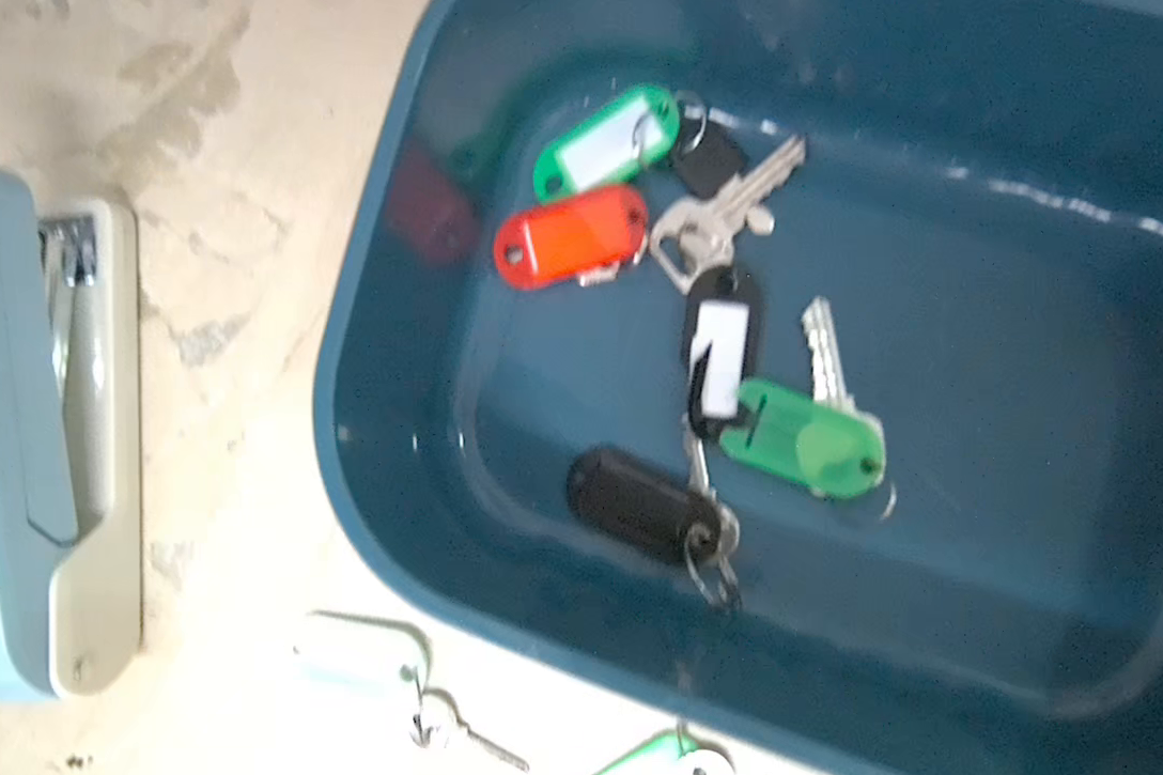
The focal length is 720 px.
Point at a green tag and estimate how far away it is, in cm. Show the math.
Location: (622, 140)
Edges: (540, 198), (676, 102)
Apparent size = √((676 - 540)² + (198 - 102)²) = 166 px
True size ≈ 5.0 cm
Distance = focal length × true size / apparent size = 720 × 5.0 / 166 = 21.7 cm
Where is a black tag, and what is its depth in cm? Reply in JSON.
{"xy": [708, 157], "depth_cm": 22.2}
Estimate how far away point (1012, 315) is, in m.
0.212
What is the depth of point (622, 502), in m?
0.220
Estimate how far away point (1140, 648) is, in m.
0.201
